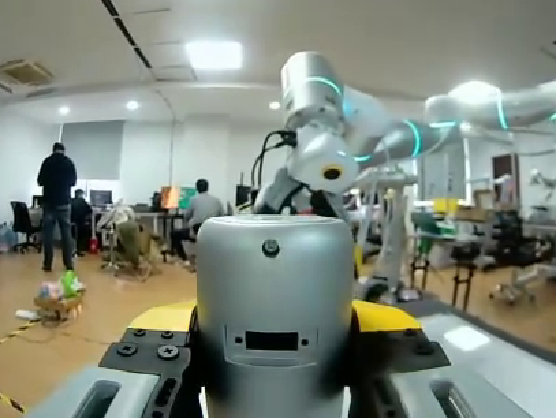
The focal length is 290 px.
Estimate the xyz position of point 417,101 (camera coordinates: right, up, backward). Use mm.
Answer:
(2232, 1665, -4000)

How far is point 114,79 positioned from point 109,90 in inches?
7.91

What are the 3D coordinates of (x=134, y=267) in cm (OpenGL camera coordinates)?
(-185.6, -79.2, -339.8)

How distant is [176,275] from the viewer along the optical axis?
360.0 centimetres

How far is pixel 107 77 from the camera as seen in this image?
313.5 cm

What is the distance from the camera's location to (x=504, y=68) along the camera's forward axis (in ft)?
8.113

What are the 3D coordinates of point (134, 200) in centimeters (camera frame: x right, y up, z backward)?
(-246.3, 10.8, -455.2)

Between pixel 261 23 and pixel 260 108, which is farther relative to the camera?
pixel 260 108

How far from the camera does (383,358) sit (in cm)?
6.6

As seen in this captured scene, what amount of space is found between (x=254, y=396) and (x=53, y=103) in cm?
523.6

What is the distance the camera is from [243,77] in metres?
3.554

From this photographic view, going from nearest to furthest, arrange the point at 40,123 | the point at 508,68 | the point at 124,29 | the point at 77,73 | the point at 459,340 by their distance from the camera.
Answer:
the point at 459,340, the point at 124,29, the point at 508,68, the point at 77,73, the point at 40,123

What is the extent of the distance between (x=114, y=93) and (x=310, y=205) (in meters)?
4.281

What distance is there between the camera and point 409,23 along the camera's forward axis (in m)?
2.083

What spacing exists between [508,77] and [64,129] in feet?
24.011

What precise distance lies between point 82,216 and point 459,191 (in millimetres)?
6504

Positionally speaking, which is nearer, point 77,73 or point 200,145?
point 77,73

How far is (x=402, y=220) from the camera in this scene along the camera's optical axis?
84.67 inches

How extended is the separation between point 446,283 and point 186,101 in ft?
14.500

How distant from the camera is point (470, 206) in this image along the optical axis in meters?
3.724

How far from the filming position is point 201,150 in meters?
4.655

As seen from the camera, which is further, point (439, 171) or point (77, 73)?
point (439, 171)

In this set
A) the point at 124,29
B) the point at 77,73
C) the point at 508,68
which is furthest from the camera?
the point at 77,73
